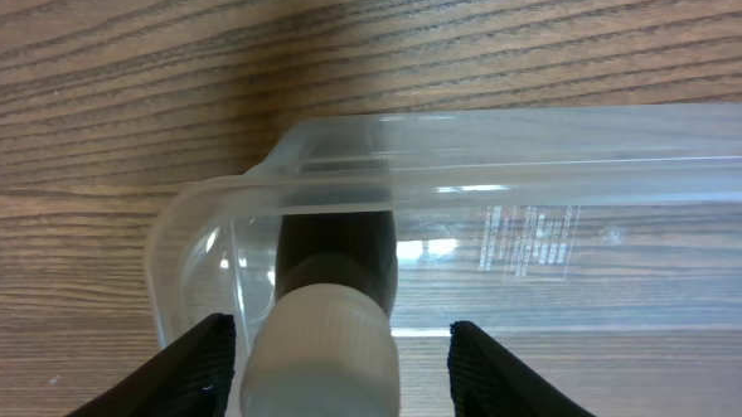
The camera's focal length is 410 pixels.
Prompt: What distance lies between the container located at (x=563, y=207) and the tips of the gripper, in inches?
Response: 5.3

